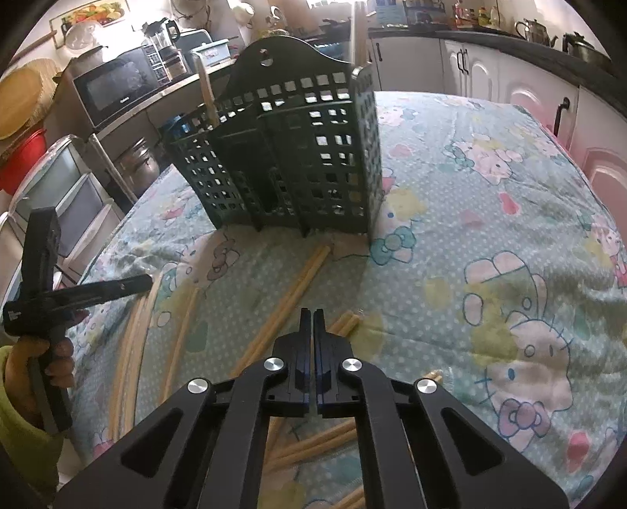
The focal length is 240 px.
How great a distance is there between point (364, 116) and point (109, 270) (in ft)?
1.30

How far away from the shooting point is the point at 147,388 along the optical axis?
145mm

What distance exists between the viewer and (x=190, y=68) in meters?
0.88

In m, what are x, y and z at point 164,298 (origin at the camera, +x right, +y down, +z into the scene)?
(-0.149, 0.043, 0.205)

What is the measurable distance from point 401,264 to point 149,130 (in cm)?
155.7

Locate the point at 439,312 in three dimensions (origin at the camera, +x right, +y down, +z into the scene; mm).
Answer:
(79, 36, 134)

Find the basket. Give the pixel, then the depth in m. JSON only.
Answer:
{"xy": [298, 156], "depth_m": 0.151}

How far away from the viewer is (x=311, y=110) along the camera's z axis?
4.72 inches

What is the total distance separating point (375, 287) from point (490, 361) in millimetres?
94

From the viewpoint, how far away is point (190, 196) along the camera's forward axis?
0.32 meters

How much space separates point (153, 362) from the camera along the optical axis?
0.16 m

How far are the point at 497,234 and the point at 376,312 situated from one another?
0.12 meters

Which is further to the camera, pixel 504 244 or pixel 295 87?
pixel 295 87

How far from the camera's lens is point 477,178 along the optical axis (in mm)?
200

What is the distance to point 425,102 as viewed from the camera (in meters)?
0.36

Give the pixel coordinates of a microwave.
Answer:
(113, 85)

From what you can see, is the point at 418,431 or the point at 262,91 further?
the point at 262,91

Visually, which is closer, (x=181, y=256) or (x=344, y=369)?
(x=344, y=369)

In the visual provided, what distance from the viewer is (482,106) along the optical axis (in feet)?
1.06
